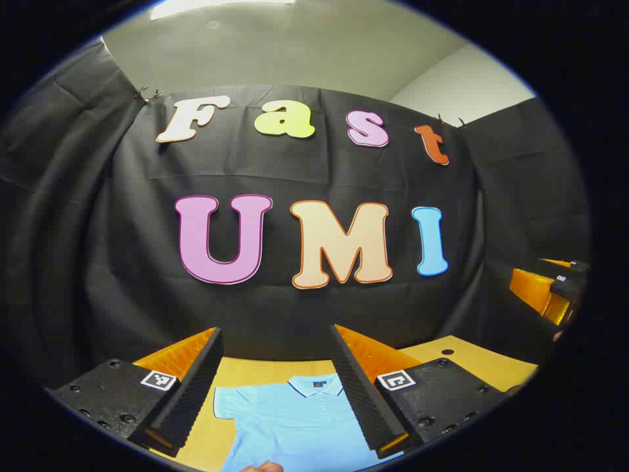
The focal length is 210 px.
Operator: Does the spot at pixel (219,353) or the spot at pixel (430,205) sit farther from the camera?
A) the spot at pixel (219,353) B) the spot at pixel (430,205)
Robot: B
Operator: Need the farther of the spot at pixel (360,290) and the spot at pixel (369,364) from the camera.
A) the spot at pixel (369,364) B) the spot at pixel (360,290)
Robot: B
Operator: Please give distance of the spot at pixel (383,151) from the spot at pixel (219,353).
A) 134 cm B) 88 cm
Robot: B
